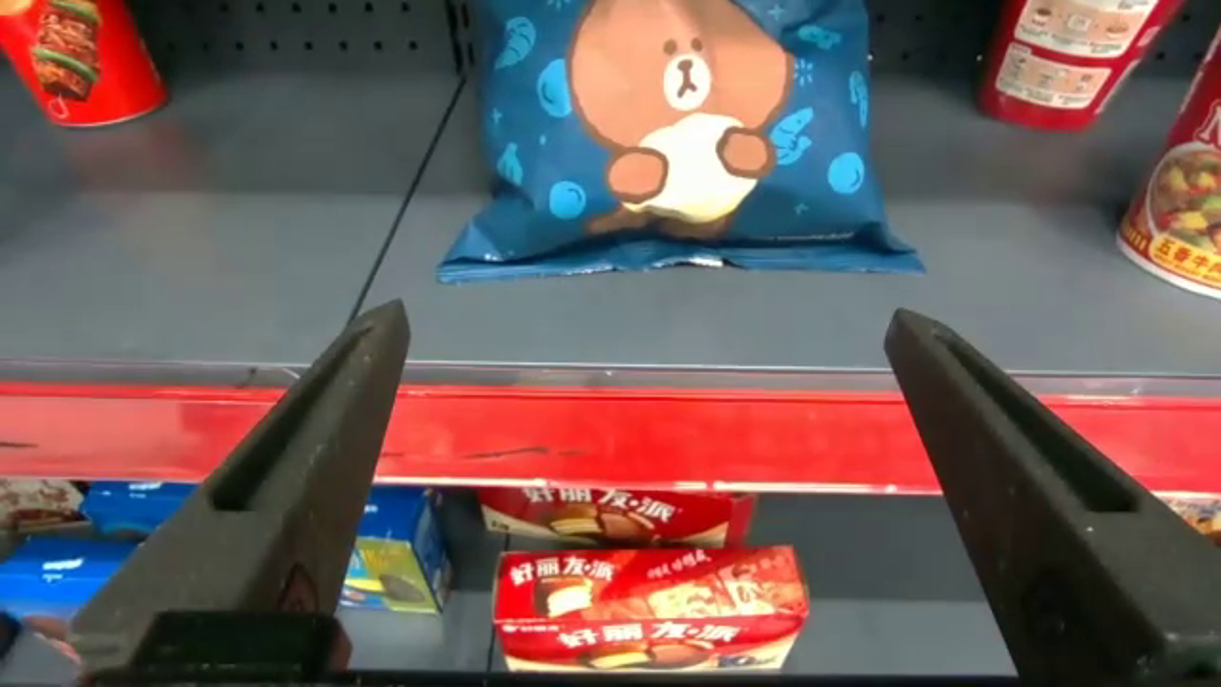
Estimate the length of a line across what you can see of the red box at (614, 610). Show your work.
Actual size ≈ 23.8 cm
Endpoints: (494, 613), (807, 607)
Apparent size = √((807 − 494)² + (613 − 607)²) = 313 px
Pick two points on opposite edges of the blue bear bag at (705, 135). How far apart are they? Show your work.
Actual size ≈ 16.3 cm
Endpoints: (482, 140), (868, 132)
Apparent size = √((868 − 482)² + (140 − 132)²) = 386 px
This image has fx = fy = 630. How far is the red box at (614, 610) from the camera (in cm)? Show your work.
Distance = focal length × actual size / apparent size = 630 × 23.8 / 313 = 47.9 cm
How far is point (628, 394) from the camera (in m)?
0.23
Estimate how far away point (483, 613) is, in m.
0.55
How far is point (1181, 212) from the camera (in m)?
0.28
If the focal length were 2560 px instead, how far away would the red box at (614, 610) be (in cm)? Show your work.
Distance = focal length × actual size / apparent size = 2560 × 23.8 / 313 = 194.7 cm
